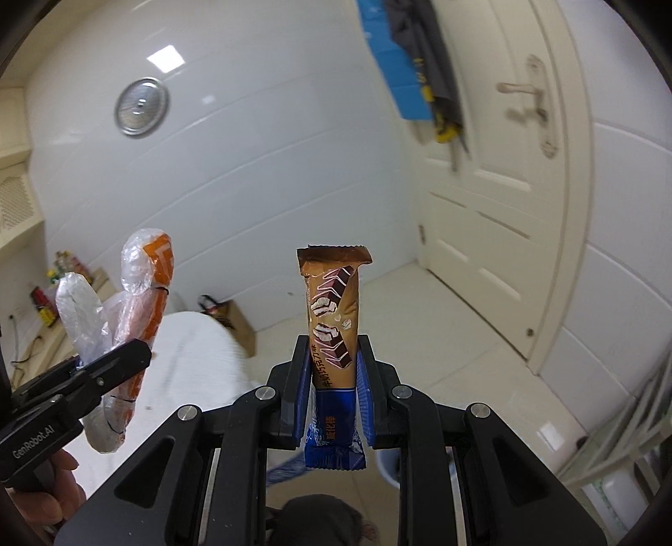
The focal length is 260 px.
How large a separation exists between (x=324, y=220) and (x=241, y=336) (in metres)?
0.728

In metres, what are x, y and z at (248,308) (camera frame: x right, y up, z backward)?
(-0.454, -0.180, -1.383)

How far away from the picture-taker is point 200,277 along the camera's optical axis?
3.999 ft

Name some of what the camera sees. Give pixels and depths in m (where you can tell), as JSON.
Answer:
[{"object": "cardboard box", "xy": [237, 324], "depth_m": 1.265}, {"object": "blue-rimmed bin", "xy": [389, 468]}]

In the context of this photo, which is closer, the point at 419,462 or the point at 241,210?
the point at 419,462

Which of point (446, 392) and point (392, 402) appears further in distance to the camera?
point (446, 392)

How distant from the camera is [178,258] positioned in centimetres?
113.6

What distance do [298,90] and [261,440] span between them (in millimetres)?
1235

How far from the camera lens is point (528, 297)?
0.687 meters

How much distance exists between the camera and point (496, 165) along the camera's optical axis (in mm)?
608

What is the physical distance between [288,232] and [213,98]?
74.9 cm

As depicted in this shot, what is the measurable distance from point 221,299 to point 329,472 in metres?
1.007

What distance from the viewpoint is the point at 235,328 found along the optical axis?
123.0 cm

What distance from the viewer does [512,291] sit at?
77.1 centimetres

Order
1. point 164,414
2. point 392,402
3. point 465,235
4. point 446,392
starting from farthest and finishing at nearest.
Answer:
point 465,235
point 446,392
point 164,414
point 392,402

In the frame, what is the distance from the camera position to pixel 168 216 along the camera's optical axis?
1.028 metres

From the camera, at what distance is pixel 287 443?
0.205 ft

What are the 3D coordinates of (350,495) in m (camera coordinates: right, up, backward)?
(0.071, -0.729, -0.627)
